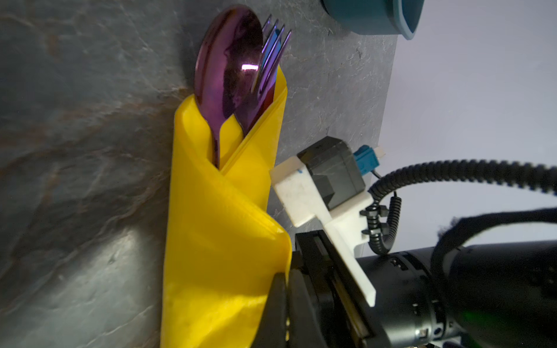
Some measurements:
Q: Which is farther away in this picture, the spoon at column 226, row 67 or the fork at column 273, row 49?
A: the fork
Q: Which is farther away in this picture, the spot at column 331, row 334 or the spot at column 113, row 319?
A: the spot at column 331, row 334
Q: Which is farther away in this picture, the spot at column 214, row 122 or the spot at column 433, row 18?
A: the spot at column 433, row 18
Q: Which is farther away in this picture, the spot at column 134, row 182 or the spot at column 252, row 91?
A: the spot at column 252, row 91
Q: Find the distance between the spot at column 321, row 216 and the camera. (in m)
A: 0.107 m
